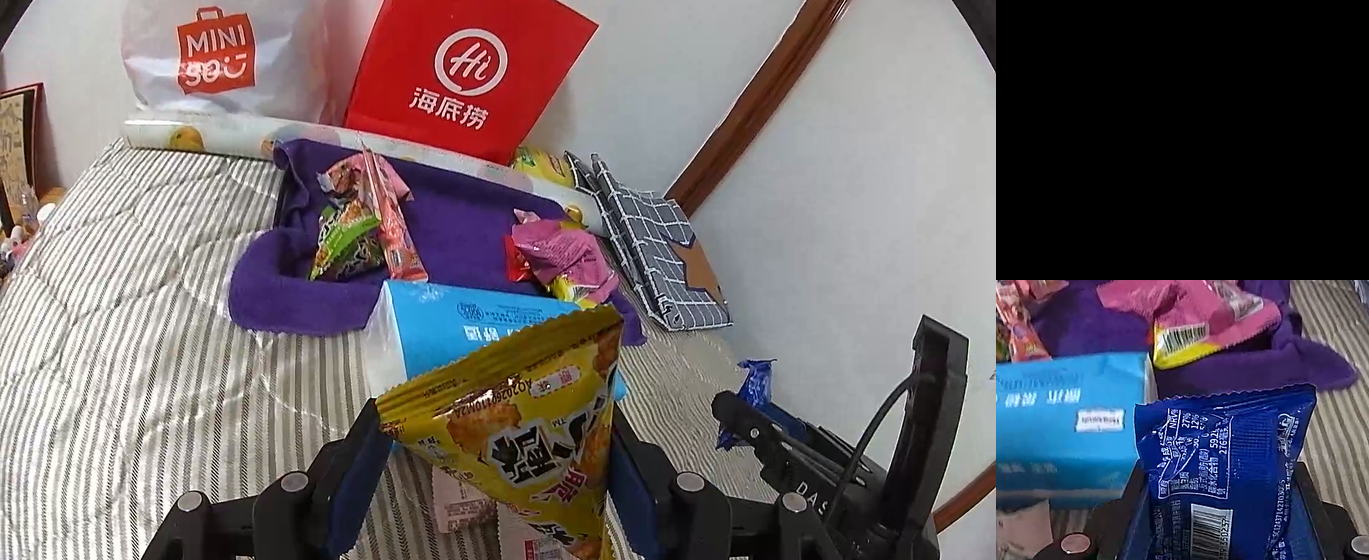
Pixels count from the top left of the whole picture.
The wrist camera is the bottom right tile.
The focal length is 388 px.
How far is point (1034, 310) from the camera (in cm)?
36.1
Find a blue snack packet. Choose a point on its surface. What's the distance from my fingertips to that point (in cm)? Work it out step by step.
Where the fingertips would meet: pixel (1225, 481), depth ≈ 12.9 cm
Blue snack packet: pixel (1225, 479), depth ≈ 10.2 cm
Ahead = object depth − fingertip depth = 10.2 − 12.9 = -2.7 cm
Right of the fingertips ≈ 0.0 cm
Down from the fingertips ≈ -0.8 cm
Straight-line distance = √(ahead² + right² + down²) = √((-2.7)² + 0.0² + (-0.8)²) = 2.8 cm
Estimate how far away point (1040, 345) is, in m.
0.316
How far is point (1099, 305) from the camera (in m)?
0.384
